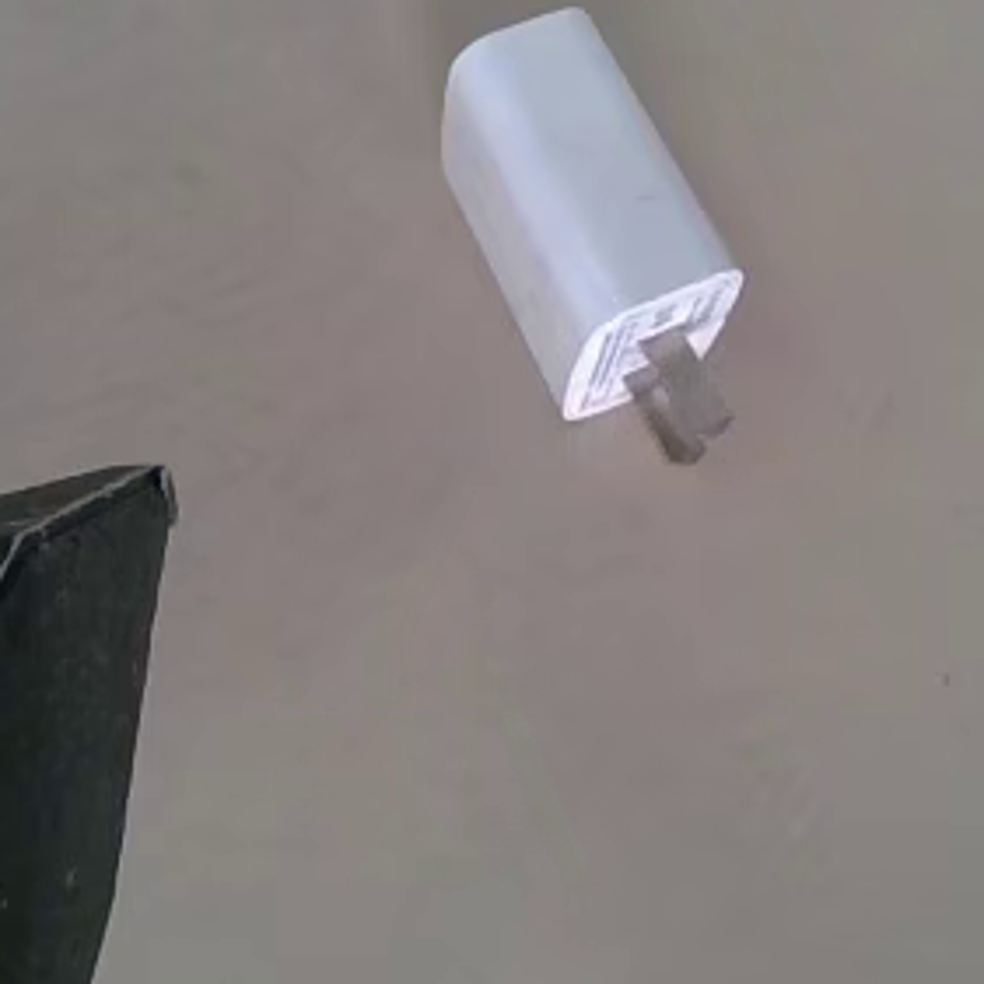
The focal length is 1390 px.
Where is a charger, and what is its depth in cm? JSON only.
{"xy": [593, 222], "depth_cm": 19.6}
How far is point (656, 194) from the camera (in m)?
0.199
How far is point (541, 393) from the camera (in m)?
0.212
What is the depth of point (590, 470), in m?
0.207
